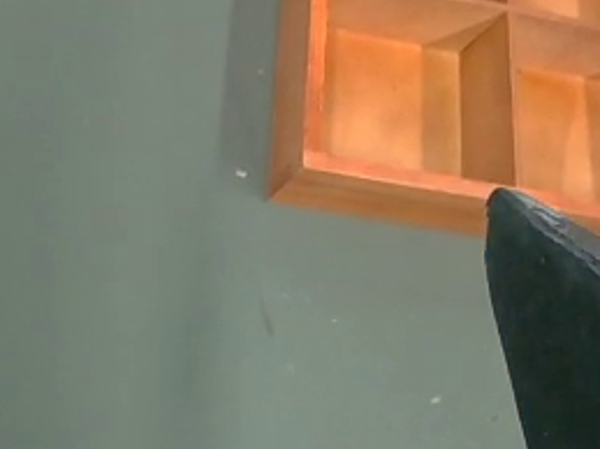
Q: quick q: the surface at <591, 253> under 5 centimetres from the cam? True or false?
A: false
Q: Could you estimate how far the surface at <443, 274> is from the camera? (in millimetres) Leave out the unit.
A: 398
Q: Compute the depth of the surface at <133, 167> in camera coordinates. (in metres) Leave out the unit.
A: 0.367
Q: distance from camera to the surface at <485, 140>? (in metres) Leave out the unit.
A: 0.392
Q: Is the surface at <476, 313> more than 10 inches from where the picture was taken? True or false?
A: true
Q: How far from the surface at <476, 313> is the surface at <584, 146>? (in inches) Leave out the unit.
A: 4.0
